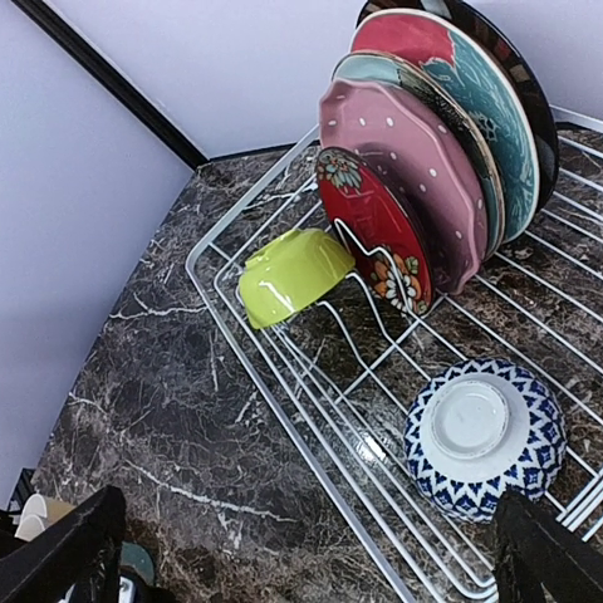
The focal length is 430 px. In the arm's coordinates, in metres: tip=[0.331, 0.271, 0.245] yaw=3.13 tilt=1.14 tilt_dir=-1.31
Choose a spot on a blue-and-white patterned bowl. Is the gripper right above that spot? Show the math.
Blue-and-white patterned bowl: pixel (486, 426)
Where the gripper would land: (483, 540)
Error right in the picture ≈ 0.024 m
Error up in the picture ≈ 0.062 m
Picture right, in the arm's axes = (cos(yaw), sin(yaw)) = (cos(3.13), sin(3.13)) = (-1.000, 0.012)
Picture up, in the arm's axes = (-sin(yaw), cos(yaw)) = (-0.012, -1.000)
Move = error right × picture right + error up × picture up = 0.024 × (-1.000, 0.012) + 0.062 × (-0.012, -1.000) = (-0.025, -0.062) m
Target = tip + move = (0.331, 0.271) + (-0.025, -0.062) = (0.306, 0.209) m
Length of the move = √((-0.025)² + (-0.062)²) = 0.067 m
Lined up (within 0.02 m)? 0.067 ≥ 0.02, so no
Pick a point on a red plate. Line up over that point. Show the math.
Red plate: pixel (354, 195)
Where the gripper would land: (483, 540)
Error right in the picture ≈ -0.036 m
Error up in the picture ≈ 0.276 m
Picture right, in the arm's axes = (cos(yaw), sin(yaw)) = (cos(3.13), sin(3.13)) = (-1.000, 0.012)
Picture up, in the arm's axes = (-sin(yaw), cos(yaw)) = (-0.012, -1.000)
Move = error right × picture right + error up × picture up = -0.036 × (-1.000, 0.012) + 0.276 × (-0.012, -1.000) = (0.033, -0.276) m
Target = tip + move = (0.331, 0.271) + (0.033, -0.276) = (0.364, -0.005) m
Length of the move = √(0.033² + (-0.276)²) = 0.278 m
Lined up before the move (within 0.02 m)? 0.278 ≥ 0.02, so no
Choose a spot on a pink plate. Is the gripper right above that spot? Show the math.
Pink plate: pixel (374, 119)
Where the gripper would land: (483, 540)
Error right in the picture ≈ 0.011 m (as if seen from straight overhead; perspective puts the point's pixel left of the landing spot)
Error up in the picture ≈ 0.285 m
Picture right, in the arm's axes = (cos(yaw), sin(yaw)) = (cos(3.13), sin(3.13)) = (-1.000, 0.012)
Picture up, in the arm's axes = (-sin(yaw), cos(yaw)) = (-0.012, -1.000)
Move = error right × picture right + error up × picture up = 0.011 × (-1.000, 0.012) + 0.285 × (-0.012, -1.000) = (-0.014, -0.285) m
Target = tip + move = (0.331, 0.271) + (-0.014, -0.285) = (0.317, -0.014) m
Length of the move = √((-0.014)² + (-0.285)²) = 0.285 m
Lined up (within 0.02 m)? 0.285 ≥ 0.02, so no
